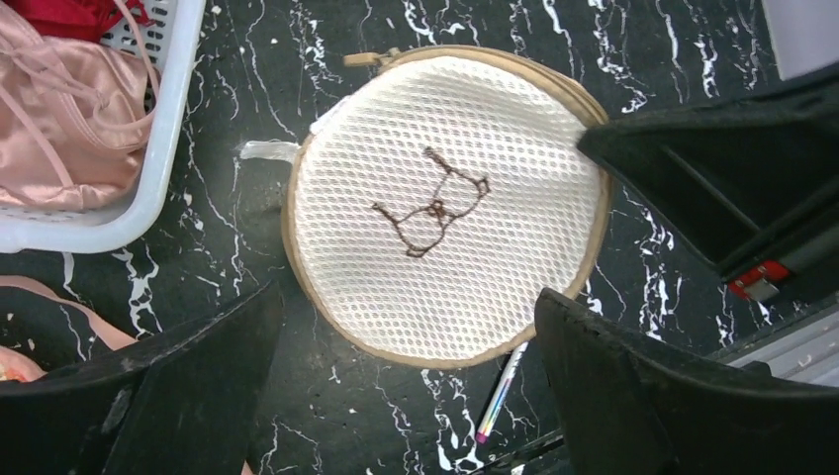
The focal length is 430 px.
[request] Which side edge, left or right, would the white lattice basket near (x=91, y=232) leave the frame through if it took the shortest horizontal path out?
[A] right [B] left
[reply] B
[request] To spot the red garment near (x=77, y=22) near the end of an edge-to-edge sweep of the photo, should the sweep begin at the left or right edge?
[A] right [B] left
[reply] A
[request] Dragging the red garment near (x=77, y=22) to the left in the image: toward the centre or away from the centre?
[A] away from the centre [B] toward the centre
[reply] A
